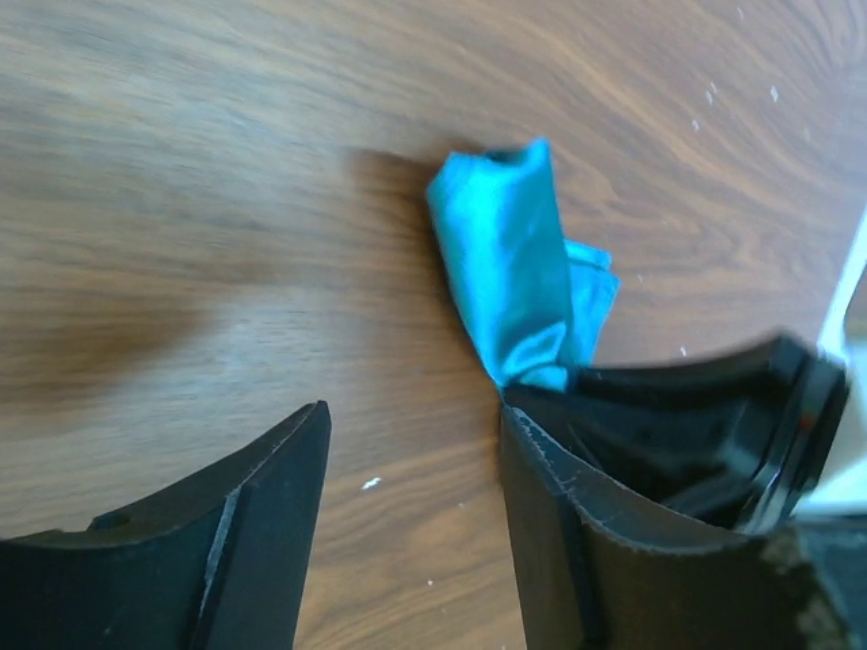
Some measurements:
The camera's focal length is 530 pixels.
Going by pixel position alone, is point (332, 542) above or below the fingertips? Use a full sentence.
In the image, point (332, 542) is below the fingertips.
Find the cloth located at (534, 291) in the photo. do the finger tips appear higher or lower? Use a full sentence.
The finger tips are lower in the photo.
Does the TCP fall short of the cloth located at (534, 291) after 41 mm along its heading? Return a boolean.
true
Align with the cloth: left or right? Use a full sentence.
With the gripper as reference, the cloth sits to the right.
